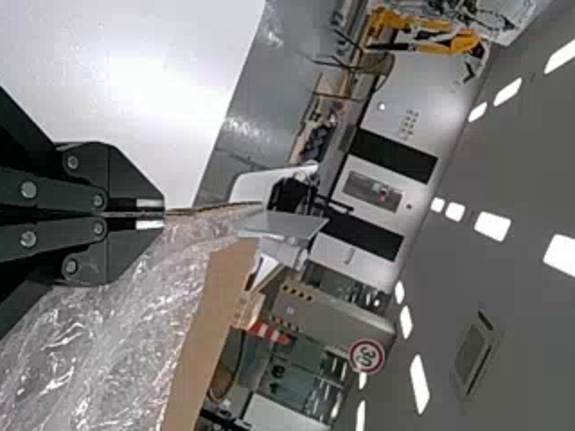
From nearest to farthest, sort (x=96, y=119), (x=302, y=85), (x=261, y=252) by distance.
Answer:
(x=96, y=119)
(x=261, y=252)
(x=302, y=85)

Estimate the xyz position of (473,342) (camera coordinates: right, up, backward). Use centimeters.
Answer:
(202.0, -138.1, -405.8)

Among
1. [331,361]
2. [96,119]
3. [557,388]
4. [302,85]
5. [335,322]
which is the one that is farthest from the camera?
[331,361]

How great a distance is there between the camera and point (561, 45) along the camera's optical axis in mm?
5181

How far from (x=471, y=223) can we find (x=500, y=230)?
1.438 metres

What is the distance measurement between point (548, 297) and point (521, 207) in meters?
1.630

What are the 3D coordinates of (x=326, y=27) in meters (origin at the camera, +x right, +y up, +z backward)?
(0.394, 1.900, -3.888)

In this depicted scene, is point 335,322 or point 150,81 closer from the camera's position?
point 150,81

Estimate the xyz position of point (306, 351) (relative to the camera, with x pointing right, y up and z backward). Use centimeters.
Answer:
(60.3, -421.7, -1205.8)

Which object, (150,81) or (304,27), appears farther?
(304,27)

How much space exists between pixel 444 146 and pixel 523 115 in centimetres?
384.6

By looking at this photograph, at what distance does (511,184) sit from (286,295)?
5.095m

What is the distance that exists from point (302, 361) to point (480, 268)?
331.54 inches

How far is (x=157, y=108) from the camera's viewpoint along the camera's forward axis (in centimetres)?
42.2

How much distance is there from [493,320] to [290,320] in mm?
5107

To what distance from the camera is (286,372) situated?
1209.0 cm

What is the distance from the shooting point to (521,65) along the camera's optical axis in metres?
6.795

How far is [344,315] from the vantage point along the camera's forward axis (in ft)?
26.730

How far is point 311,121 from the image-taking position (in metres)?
4.793

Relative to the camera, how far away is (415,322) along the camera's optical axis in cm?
697.3

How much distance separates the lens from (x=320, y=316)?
325.17 inches

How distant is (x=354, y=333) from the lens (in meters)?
8.058

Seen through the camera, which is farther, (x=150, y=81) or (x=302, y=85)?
(x=302, y=85)
